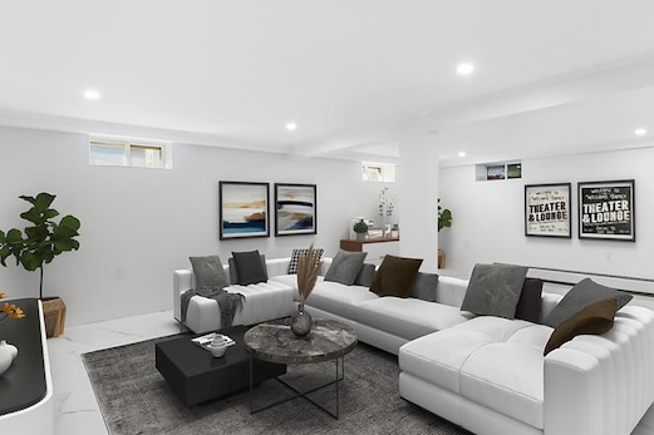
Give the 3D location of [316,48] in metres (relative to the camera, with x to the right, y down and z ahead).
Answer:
(-0.07, -1.19, 2.64)

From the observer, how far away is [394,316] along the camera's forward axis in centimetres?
345

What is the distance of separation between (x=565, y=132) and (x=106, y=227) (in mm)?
6217

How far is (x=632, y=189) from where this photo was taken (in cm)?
605

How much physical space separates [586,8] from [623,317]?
6.25 ft

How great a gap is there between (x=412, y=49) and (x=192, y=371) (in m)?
2.73

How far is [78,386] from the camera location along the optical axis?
308cm

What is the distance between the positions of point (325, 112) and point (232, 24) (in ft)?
6.98

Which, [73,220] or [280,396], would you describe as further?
[73,220]

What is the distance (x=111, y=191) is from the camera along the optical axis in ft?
16.4

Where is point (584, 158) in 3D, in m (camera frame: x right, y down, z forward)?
(4.54, -1.04, 6.60)

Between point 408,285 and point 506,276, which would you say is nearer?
point 506,276

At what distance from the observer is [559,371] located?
1867mm

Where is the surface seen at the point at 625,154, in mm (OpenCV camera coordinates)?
(4915, -1034, 6139)

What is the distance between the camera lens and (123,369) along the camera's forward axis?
11.2ft

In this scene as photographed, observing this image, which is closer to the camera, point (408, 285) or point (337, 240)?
point (408, 285)

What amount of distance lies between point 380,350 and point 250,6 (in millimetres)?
3119

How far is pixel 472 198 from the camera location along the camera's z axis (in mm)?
8306

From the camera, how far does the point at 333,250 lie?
23.9ft

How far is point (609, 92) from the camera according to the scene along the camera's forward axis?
2.98 meters

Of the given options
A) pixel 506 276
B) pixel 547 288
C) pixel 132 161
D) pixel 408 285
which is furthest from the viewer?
pixel 547 288

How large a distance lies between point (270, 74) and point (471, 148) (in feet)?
15.4

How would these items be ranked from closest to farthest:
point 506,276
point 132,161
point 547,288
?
point 506,276 < point 132,161 < point 547,288
